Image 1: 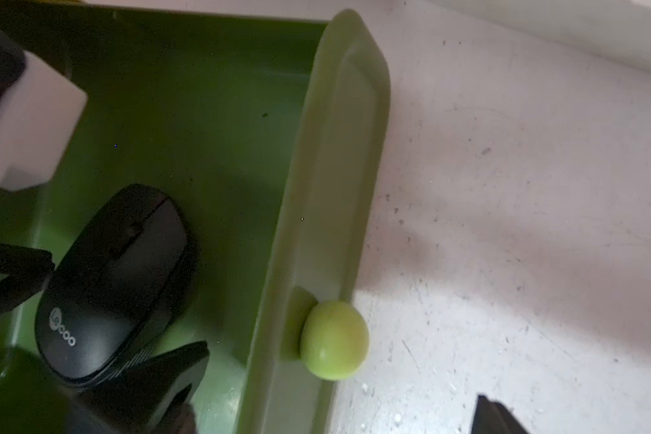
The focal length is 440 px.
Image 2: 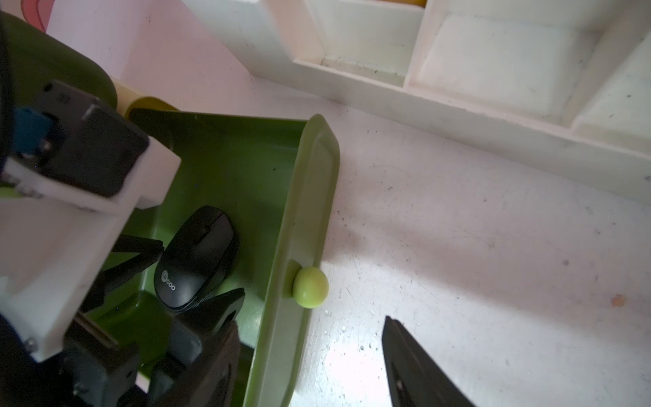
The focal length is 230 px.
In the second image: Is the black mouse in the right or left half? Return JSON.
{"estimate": "left"}
